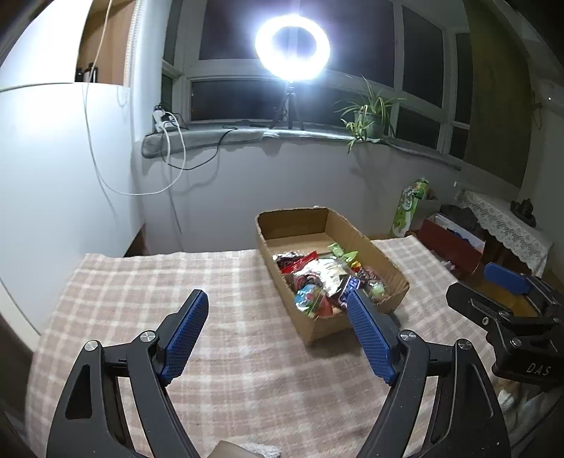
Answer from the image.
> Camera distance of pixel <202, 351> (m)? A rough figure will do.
Around 0.23 metres
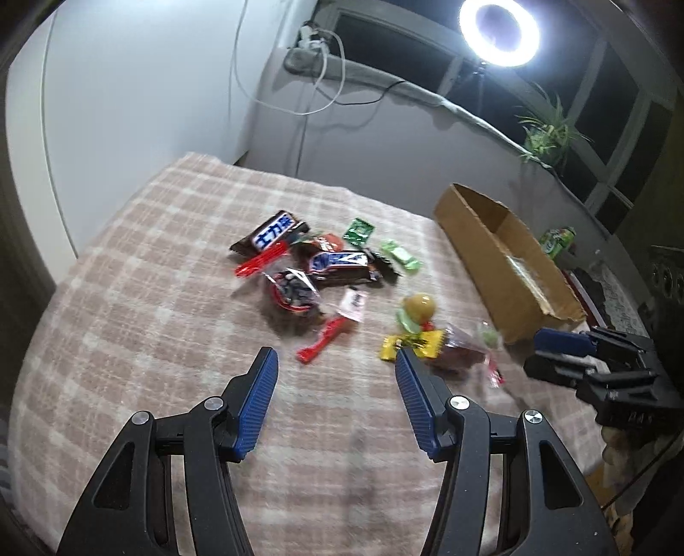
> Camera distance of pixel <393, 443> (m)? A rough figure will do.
Around 0.15 metres
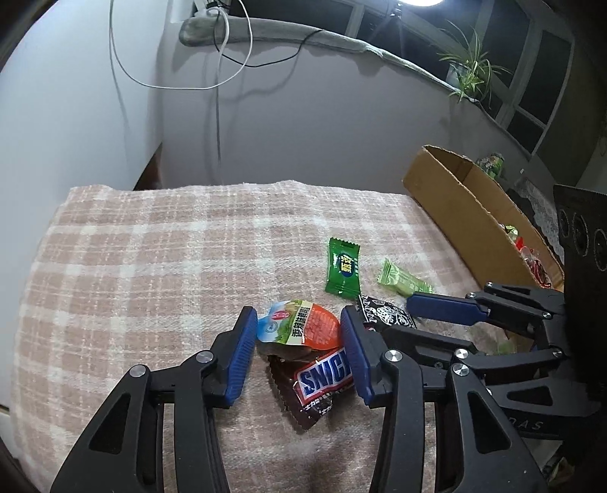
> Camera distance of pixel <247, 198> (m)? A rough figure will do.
Around 0.18 metres
